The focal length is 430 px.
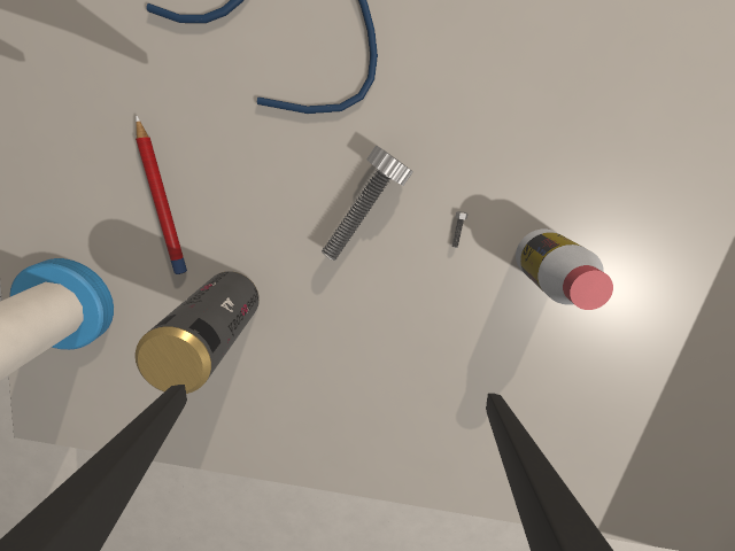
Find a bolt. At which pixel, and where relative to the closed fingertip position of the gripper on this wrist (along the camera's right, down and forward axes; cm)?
(366, 199), offset (0.8, -9.9, 24.4)

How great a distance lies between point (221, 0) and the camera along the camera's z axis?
0.344 m

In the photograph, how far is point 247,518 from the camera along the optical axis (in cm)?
140.0

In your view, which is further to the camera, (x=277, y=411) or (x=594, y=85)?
(x=277, y=411)

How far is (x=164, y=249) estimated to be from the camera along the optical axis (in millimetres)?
410

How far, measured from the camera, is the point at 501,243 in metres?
0.399

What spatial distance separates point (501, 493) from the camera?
48.8 cm

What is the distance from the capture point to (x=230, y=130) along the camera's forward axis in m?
0.374

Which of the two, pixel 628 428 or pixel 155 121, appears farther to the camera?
pixel 628 428

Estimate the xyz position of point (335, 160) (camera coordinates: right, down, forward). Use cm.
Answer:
(-2.8, -10.2, 38.0)

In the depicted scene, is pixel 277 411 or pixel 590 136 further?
pixel 277 411

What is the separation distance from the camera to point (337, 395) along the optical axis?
1.491 ft

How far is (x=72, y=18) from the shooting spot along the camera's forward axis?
0.351 meters

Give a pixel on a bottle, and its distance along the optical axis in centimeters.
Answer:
(564, 270), 31.9 centimeters

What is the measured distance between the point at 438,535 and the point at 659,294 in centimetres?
129.4

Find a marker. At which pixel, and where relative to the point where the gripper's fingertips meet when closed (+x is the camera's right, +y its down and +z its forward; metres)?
(160, 199), offset (-0.176, -0.102, 0.263)

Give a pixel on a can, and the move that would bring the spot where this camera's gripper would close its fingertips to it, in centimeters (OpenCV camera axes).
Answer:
[198, 333], offset (-10.8, 0.6, 17.6)

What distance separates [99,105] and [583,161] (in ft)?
1.389

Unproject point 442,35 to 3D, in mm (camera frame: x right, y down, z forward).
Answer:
(61, -195, 347)

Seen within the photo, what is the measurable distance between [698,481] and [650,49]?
45.3cm

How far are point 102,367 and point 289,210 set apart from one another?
0.266 meters
